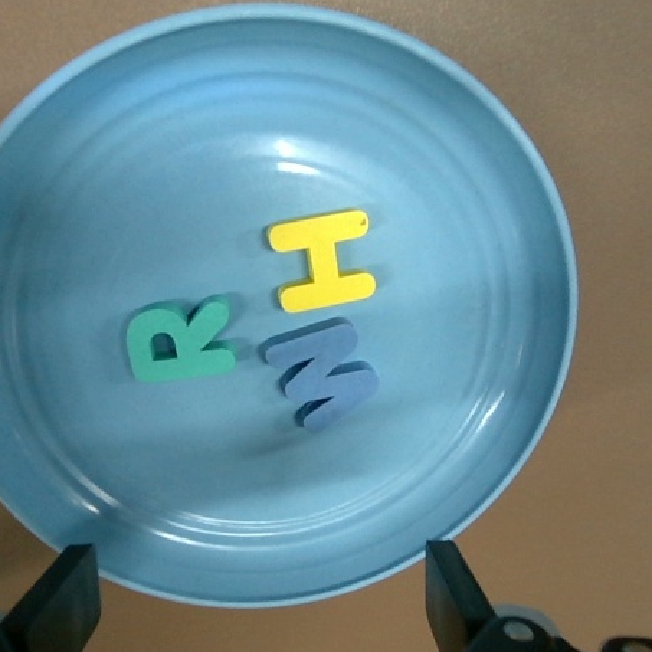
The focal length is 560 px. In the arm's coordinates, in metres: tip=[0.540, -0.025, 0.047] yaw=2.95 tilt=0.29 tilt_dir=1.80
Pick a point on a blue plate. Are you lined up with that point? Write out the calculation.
Blue plate: pixel (131, 186)
Going straight down, the gripper lands at: (253, 458)
Error right in the image ≈ -0.033 m
Error up in the image ≈ 0.100 m
Image right, in the arm's axes = (cos(yaw), sin(yaw)) = (cos(2.95), sin(2.95)) = (-0.982, 0.190)
Image up, in the arm's axes = (-sin(yaw), cos(yaw)) = (-0.190, -0.982)
Move = error right · image right + error up · image up = -0.033 · (-0.982, 0.190) + 0.100 · (-0.190, -0.982) = (0.013, -0.104) m
Goal = tip + move = (0.540, -0.025) + (0.013, -0.104) = (0.553, -0.129) m
Length of the move = √(0.013² + (-0.104)²) = 0.105 m
Lined up (within 0.02 m)? 0.105 ≥ 0.02, so no
